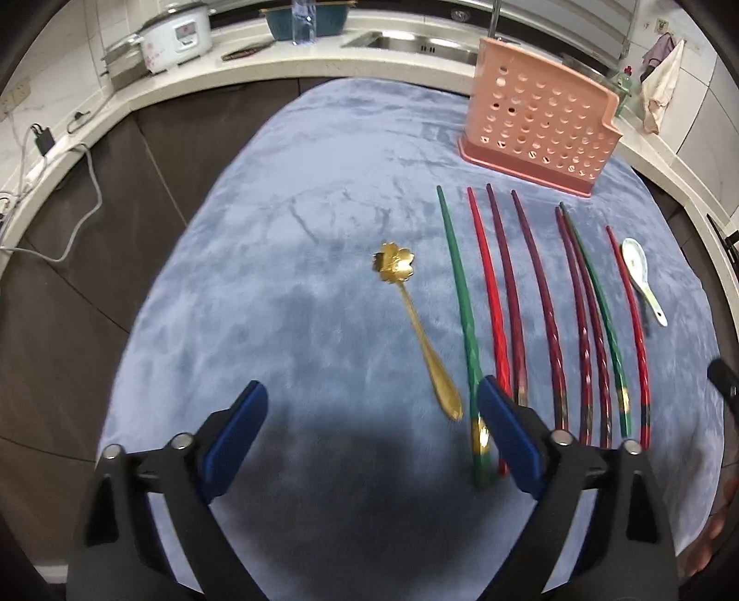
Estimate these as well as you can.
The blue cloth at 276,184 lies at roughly 241 millimetres from the camera.
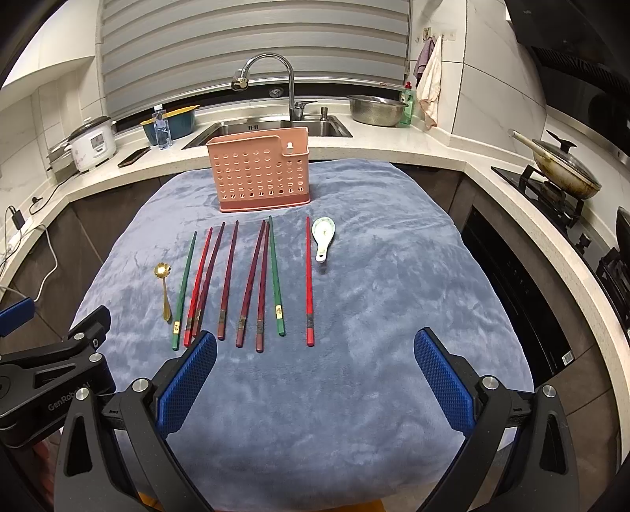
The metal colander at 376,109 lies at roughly 816 millimetres from the camera.
